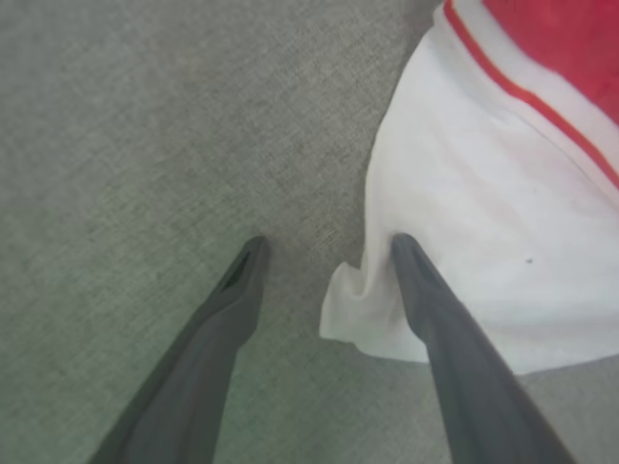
Operator: Which has the larger distance to the camera, the surface at 133,416 or the surface at 324,246?
Robot: the surface at 324,246
Operator: Between the surface at 267,318 and the surface at 163,202, how far is it?
Robot: around 47 mm
Operator: What's the depth to the surface at 163,202?
Robot: around 98 mm
Operator: Along the viewing direction, how far away is the surface at 267,318?
Robot: around 101 mm
